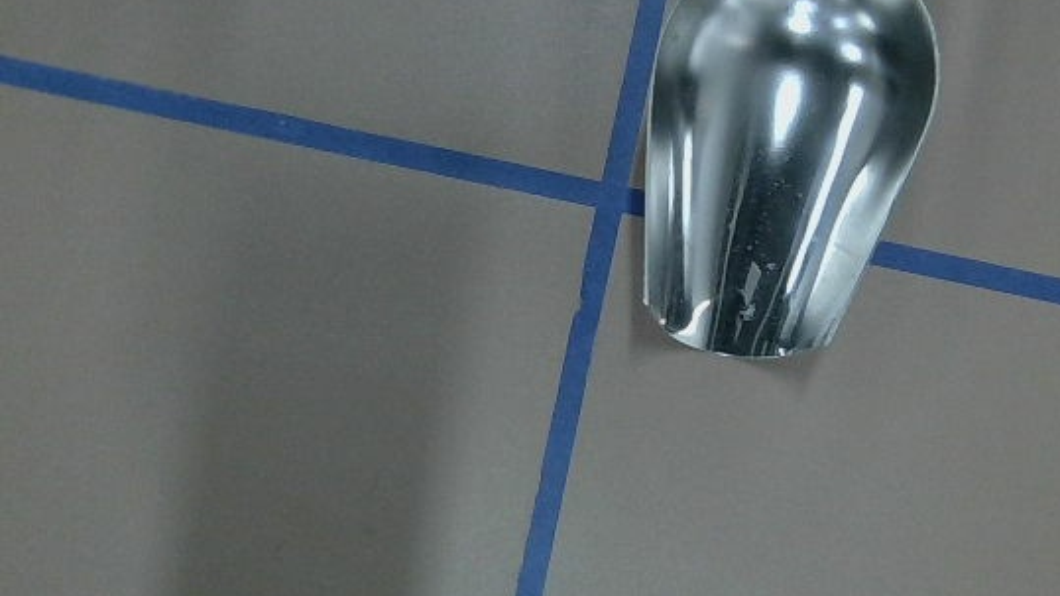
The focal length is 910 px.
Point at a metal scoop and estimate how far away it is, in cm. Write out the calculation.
Position in the image: (793, 87)
Edges: (656, 70), (934, 100)
Span in the image = sqrt((934 - 656)^2 + (100 - 70)^2) = 280 px
True span ≈ 9.4 cm
Depth = focal length * true span / span in the image = 910 * 9.4 / 280 = 30.6 cm
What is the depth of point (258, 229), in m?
0.330
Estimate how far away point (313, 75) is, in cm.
33.2
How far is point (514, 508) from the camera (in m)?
0.335
